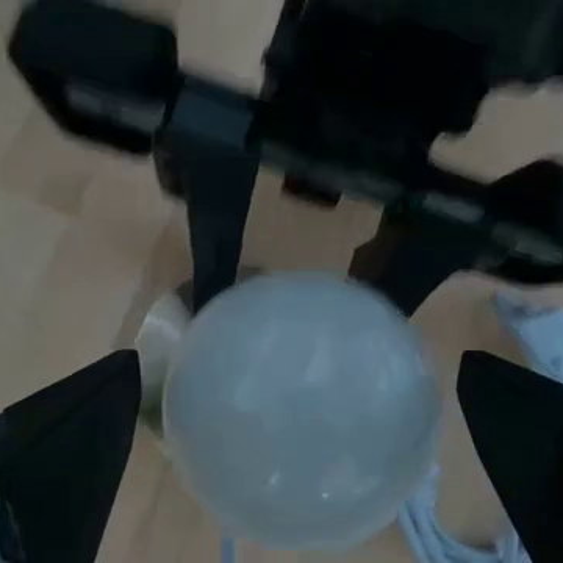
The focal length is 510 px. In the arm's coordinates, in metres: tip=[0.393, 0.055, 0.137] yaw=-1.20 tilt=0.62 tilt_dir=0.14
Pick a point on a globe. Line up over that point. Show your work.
Globe: pixel (297, 405)
Going straight down, the gripper lands at: (306, 374)
Offset right in the picture ~ -0.003 m
Offset up in the picture ~ -0.006 m
Picture right, in the arm's axes = (cos(yaw), sin(yaw)) = (cos(-1.20), sin(-1.20)) = (0.362, -0.932)
Picture up, in the arm's axes = (-sin(yaw), cos(yaw)) = (0.932, 0.362)
Move = offset right * picture right + offset up * picture up = -0.003 * (0.362, -0.932) + (-0.006) * (0.932, 0.362) = (-0.007, 0.001) m
Target = tip + move = (0.393, 0.055) + (-0.007, 0.001) = (0.386, 0.056) m
Distance to move = sqrt((-0.007)**2 + 0.001**2) = 0.007 m
Lined up before moving (within 0.02 m)? 0.007 < 0.02, so yes
